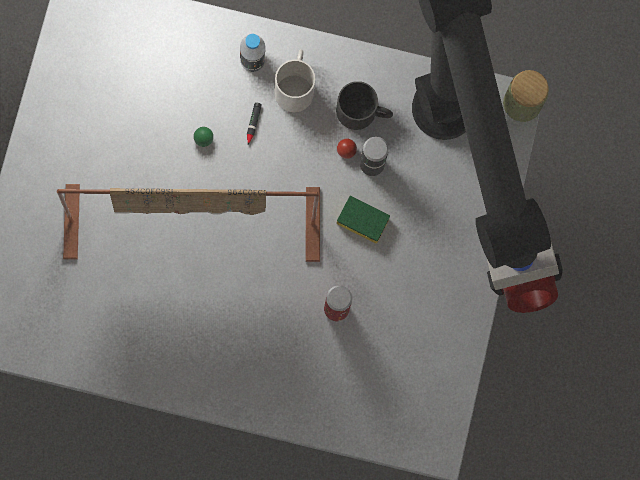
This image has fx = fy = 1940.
The mug seen at 359,106 lies at roughly 14 ft from the camera.
The distance from the can seen at 338,303 to the jar seen at 526,96 is 2 ft.
The camera depth at the jar seen at 526,96 is 13 ft.
